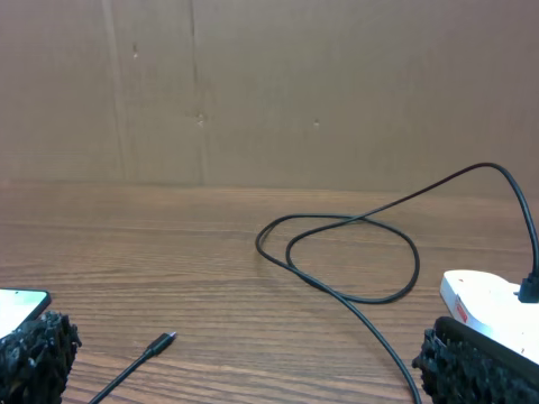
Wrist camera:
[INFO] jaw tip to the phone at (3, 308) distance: 38.3 cm
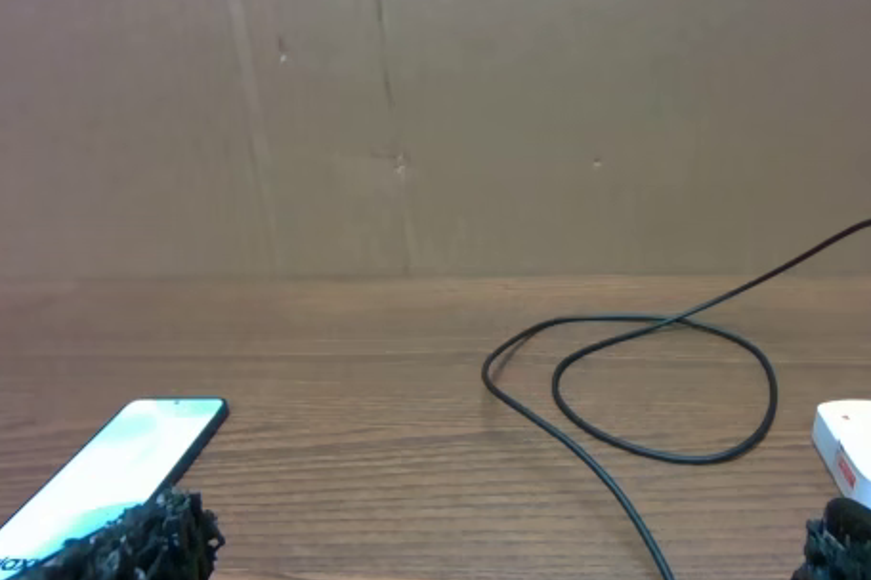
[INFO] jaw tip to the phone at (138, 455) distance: 38.5 cm
